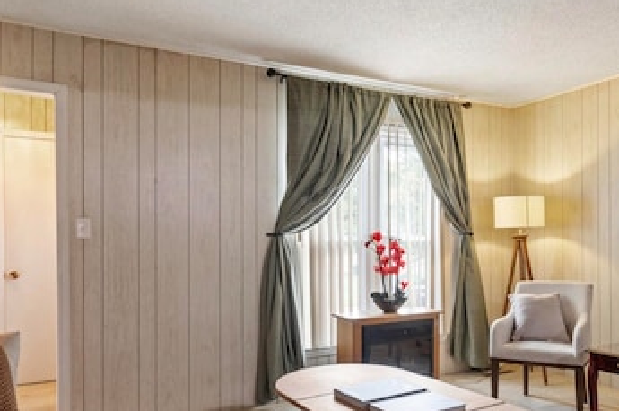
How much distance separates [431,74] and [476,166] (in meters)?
1.08

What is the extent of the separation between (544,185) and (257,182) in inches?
93.8

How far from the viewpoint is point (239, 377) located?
3828 mm

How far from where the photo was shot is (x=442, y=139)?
15.0 ft

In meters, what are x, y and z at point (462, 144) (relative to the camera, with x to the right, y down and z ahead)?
(1.24, -0.49, 4.64)

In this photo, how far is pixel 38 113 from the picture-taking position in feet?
16.5

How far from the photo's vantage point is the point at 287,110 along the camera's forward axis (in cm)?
405

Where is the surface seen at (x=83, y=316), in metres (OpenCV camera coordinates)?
(-1.27, 0.64, 3.48)

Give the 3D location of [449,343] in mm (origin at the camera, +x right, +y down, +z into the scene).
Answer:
(1145, 1129, 4576)

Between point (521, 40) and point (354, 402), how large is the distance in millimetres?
2377

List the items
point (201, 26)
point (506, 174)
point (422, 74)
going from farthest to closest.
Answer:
point (506, 174) > point (422, 74) > point (201, 26)

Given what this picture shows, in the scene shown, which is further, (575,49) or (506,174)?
(506,174)

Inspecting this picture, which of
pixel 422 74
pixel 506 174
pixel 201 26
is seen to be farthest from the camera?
pixel 506 174

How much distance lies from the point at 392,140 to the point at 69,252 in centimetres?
238

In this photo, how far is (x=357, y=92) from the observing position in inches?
168

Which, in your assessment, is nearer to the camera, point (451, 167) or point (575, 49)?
point (575, 49)

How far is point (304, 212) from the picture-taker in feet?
13.2

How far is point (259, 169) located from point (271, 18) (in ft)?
3.50

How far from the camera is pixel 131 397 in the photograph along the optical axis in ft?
11.6

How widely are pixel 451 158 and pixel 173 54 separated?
7.16ft

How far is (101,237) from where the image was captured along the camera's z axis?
356 cm

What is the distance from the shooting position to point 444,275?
4644 millimetres

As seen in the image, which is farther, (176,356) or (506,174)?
(506,174)
